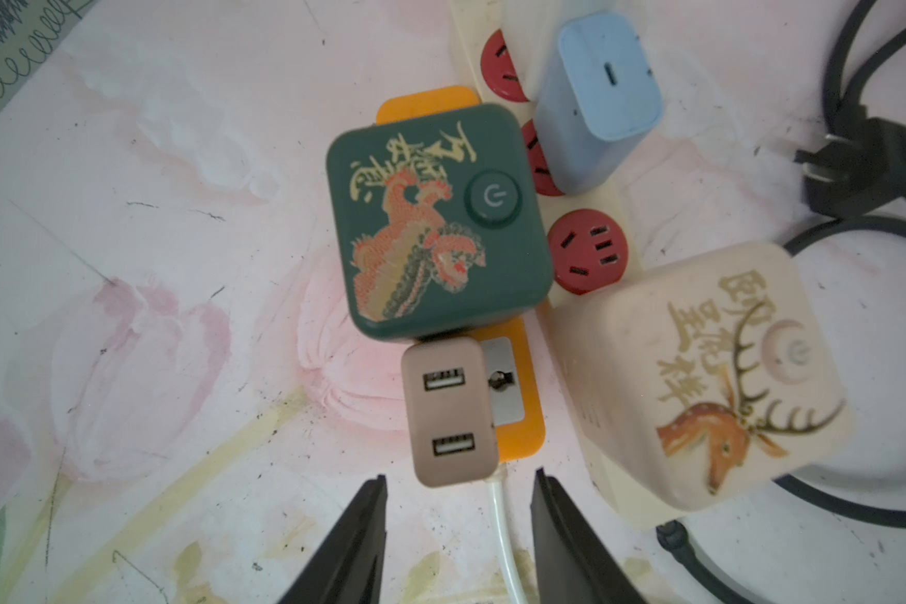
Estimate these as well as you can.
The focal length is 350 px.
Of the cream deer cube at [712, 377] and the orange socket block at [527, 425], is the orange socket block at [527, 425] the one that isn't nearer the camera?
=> Yes.
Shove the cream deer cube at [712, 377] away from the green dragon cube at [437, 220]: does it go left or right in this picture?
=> Right.
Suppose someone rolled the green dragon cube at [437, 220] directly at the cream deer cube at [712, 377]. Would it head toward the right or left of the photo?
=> Right.
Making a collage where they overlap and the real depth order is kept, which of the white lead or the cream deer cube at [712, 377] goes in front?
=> The cream deer cube.
